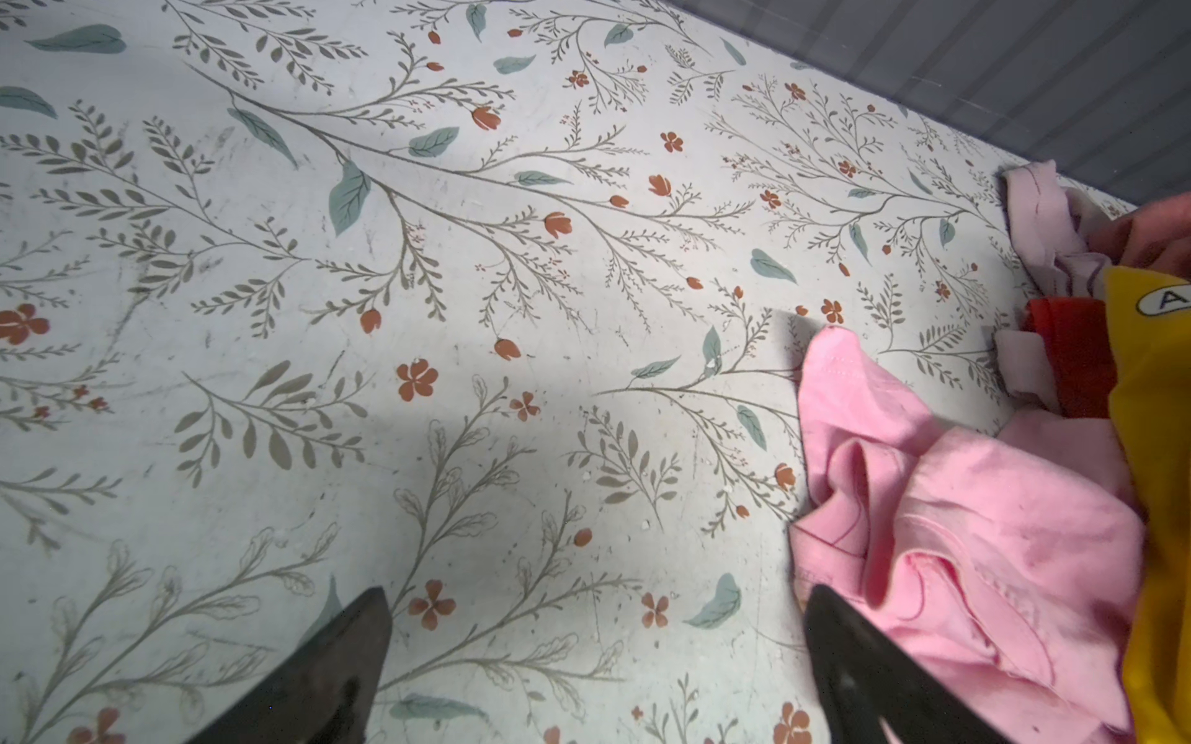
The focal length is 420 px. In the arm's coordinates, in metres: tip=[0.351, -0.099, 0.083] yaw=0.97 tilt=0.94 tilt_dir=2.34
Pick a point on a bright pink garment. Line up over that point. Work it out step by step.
Bright pink garment: at (977, 546)
Spot straight below the gripper: (542, 604)
Gap right in the image ≈ 0.182 m
Gap up in the image ≈ 0.018 m
Image right, in the arm's axes = (cos(yaw), sin(yaw)) = (cos(0.97), sin(0.97)) = (0.565, 0.825)
Image up, in the arm's axes = (-sin(yaw), cos(yaw)) = (-0.825, 0.565)
Move = gap right * image right + gap up * image up = 0.182 * (0.565, 0.825) + 0.018 * (-0.825, 0.565) = (0.088, 0.160) m
Goal = tip + move = (0.351, -0.099) + (0.088, 0.160) = (0.439, 0.061) m
Length of the move = sqrt(0.088^2 + 0.160^2) = 0.183 m
Lined up before the move (within 0.02 m)? 0.183 >= 0.02, so no
